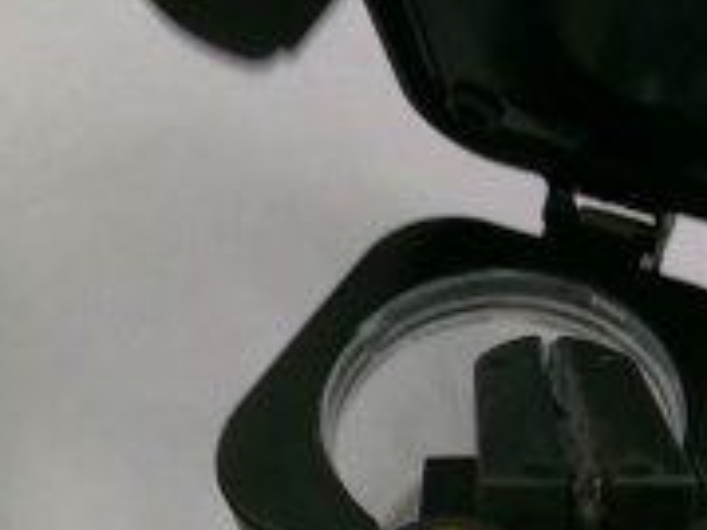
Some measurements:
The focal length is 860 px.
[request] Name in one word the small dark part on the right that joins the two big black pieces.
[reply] Hinge
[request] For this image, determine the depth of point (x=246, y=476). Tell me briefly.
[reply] Point (x=246, y=476) appears at a camera distance of 123mm.
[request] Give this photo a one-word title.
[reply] Opened
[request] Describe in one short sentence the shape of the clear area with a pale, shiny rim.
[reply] It is round.
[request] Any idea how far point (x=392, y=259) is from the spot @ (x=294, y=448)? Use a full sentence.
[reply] Taking depth into account, point (x=392, y=259) and the spot @ (x=294, y=448) are 42mm apart.
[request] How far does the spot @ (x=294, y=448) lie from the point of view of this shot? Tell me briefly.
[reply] Looking through the camera, the spot @ (x=294, y=448) is about 126mm away.
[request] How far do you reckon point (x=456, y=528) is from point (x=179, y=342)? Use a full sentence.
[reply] The actual distance between point (x=456, y=528) and point (x=179, y=342) is close to 201mm.
